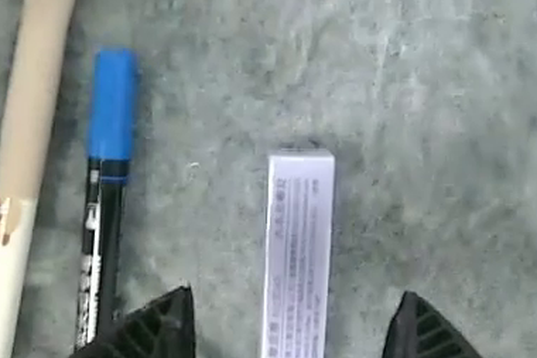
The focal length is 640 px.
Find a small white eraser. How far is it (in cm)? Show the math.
Position in the image: (296, 276)
Endpoints: (265, 274), (328, 277)
Size in pixels = √((328 - 265)² + (277 - 274)²) = 63 px
Actual size ≈ 1.5 cm
Depth = focal length × actual size / size in pixels = 640 × 1.5 / 63 = 15.2 cm
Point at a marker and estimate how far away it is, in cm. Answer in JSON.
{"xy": [105, 208], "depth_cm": 15.5}
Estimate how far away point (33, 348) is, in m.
0.171
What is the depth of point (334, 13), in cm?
15.4
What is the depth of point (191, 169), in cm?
16.1
